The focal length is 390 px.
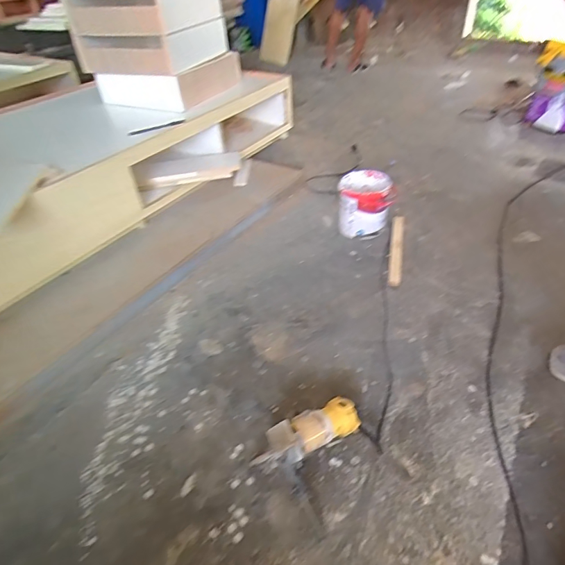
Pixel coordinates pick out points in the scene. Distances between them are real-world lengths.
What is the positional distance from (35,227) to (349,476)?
1069mm

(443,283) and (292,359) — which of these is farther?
(443,283)

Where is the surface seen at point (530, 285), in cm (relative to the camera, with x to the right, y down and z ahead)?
(75.4, 0.9, 118.7)

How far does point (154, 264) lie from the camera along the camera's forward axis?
1.38m

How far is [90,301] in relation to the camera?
4.071 feet

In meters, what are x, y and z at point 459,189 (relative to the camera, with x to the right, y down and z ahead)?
(0.735, -0.388, 1.626)

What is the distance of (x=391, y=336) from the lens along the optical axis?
1.09 meters

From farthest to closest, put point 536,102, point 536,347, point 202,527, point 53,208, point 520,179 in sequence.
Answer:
1. point 536,102
2. point 520,179
3. point 53,208
4. point 536,347
5. point 202,527

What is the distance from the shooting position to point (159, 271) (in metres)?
1.38

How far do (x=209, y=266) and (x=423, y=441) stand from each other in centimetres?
84.7

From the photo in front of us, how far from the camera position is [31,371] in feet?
3.46

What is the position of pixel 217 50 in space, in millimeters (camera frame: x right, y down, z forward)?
(-278, -996, 1676)

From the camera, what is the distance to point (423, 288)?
1.21m

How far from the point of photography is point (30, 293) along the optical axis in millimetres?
1182

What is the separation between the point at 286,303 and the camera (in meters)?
1.21

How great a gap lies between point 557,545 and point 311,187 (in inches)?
54.31

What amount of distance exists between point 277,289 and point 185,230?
1.483 ft

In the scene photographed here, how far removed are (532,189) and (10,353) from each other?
1.91 meters

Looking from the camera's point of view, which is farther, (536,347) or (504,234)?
(504,234)

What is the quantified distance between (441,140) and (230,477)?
1.84 metres

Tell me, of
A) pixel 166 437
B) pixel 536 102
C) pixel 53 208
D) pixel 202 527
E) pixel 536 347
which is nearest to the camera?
pixel 202 527

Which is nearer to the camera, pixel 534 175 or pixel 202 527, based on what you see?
pixel 202 527

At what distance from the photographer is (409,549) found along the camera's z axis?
2.350 feet
